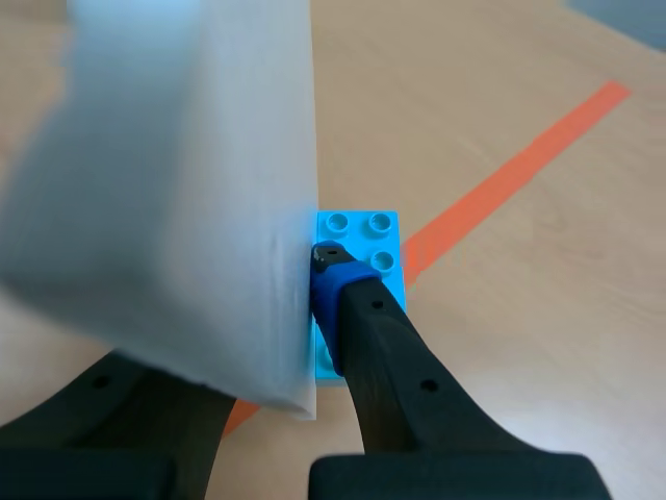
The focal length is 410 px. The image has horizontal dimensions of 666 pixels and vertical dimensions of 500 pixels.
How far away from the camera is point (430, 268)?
0.761 ft

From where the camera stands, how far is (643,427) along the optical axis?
0.19 metres

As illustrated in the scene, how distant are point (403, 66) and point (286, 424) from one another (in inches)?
11.51

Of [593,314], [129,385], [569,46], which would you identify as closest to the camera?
[129,385]

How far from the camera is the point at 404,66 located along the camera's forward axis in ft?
1.12

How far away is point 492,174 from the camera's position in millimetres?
279

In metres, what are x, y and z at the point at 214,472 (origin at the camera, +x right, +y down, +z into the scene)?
(-0.051, 0.093, 0.166)

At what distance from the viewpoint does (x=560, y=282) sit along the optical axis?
0.23m

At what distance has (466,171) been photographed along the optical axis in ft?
0.91

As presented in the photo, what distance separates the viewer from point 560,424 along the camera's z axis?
0.625 ft

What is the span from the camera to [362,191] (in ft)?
0.85

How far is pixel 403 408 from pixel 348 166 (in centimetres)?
22.4

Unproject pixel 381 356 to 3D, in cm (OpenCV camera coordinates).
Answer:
(0.8, 2.0, 7.3)

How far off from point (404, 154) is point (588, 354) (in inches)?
6.44

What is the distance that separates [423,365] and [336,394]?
128mm

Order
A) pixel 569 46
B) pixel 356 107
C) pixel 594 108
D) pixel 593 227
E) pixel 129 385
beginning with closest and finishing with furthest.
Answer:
pixel 129 385, pixel 593 227, pixel 356 107, pixel 594 108, pixel 569 46

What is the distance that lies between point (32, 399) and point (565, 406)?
244 mm

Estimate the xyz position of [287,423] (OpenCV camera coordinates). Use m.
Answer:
(-0.023, 0.078, 0.179)

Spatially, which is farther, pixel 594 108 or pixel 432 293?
pixel 594 108

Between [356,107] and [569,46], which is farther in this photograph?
[569,46]

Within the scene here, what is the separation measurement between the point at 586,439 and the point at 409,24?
1.181ft

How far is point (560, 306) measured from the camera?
0.741 feet

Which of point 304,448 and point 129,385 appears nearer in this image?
point 129,385
